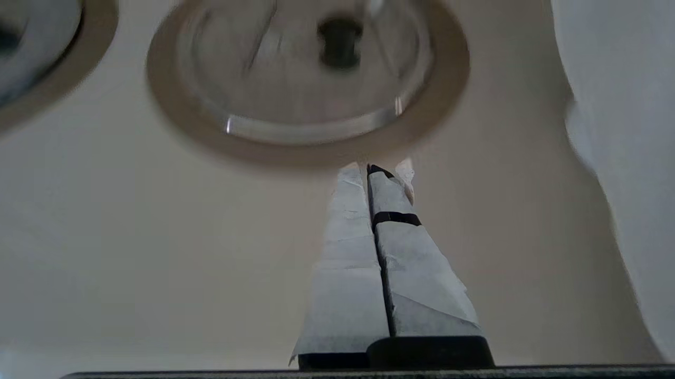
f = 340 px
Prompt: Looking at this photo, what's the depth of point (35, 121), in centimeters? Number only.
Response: 29.3

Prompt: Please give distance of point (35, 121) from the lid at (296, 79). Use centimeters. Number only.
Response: 22.9

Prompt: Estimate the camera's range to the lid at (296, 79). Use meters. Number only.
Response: 0.312

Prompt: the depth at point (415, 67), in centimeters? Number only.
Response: 31.4

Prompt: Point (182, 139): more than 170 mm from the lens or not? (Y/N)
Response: Y

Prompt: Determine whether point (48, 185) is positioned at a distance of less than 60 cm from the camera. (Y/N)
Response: Y

